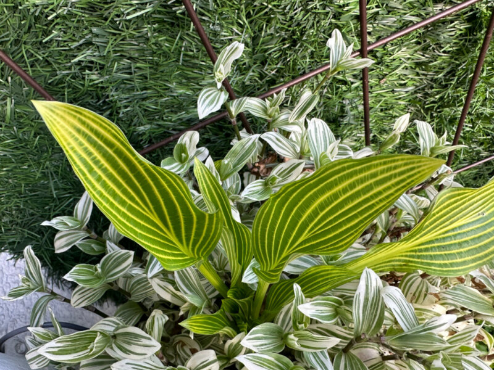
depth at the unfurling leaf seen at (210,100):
21 in
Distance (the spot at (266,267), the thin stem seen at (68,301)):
10 in
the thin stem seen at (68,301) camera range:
22 in
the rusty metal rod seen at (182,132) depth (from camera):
24 in
